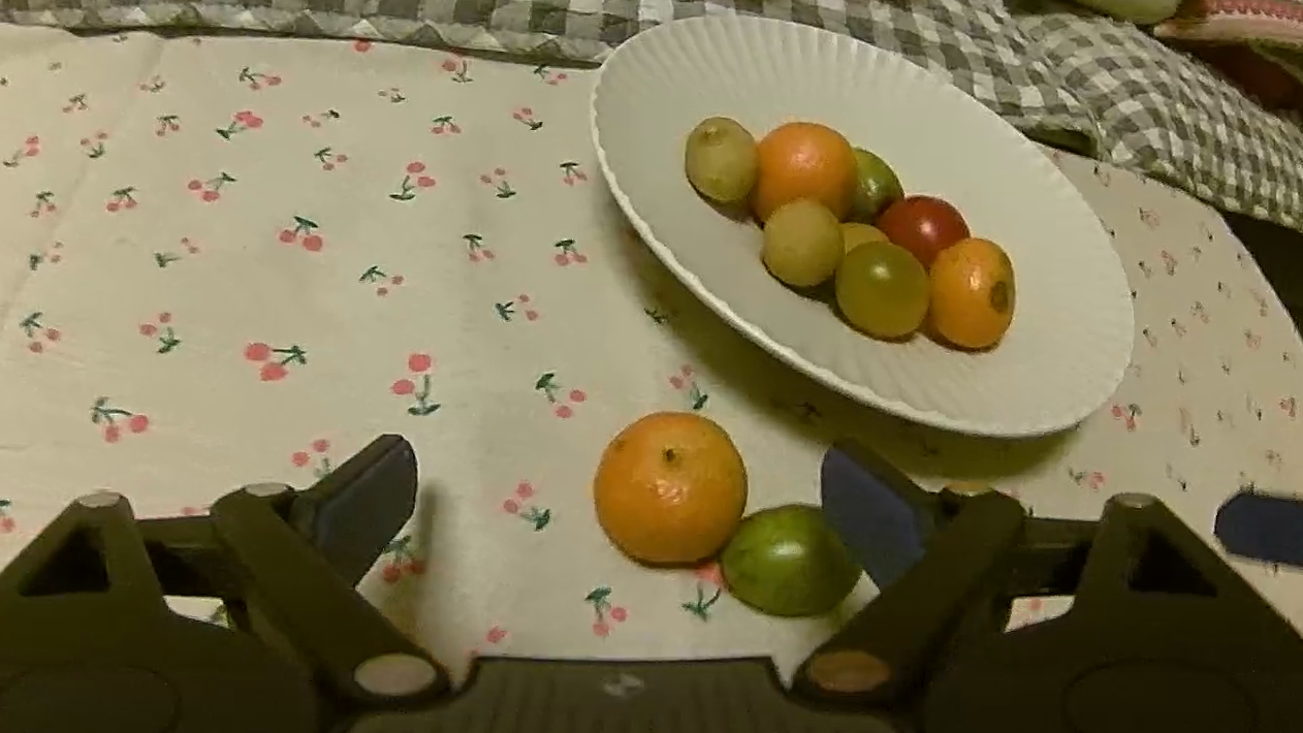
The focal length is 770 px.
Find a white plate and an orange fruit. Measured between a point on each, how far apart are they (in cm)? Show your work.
White plate: pixel (1057, 363), depth: about 22.1 cm
Orange fruit: pixel (668, 488), depth: about 16.4 cm
Gap in the image plane: about 13.3 cm
Depth gap = 22.1 - 16.4 = 5.7 cm
Straight-line distance = sqrt(gap in the image plane^2 + depth gap^2) = sqrt(13.3^2 + 5.7^2) = 14.5 cm
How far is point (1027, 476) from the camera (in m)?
0.221
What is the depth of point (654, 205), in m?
0.221
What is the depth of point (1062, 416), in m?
0.189
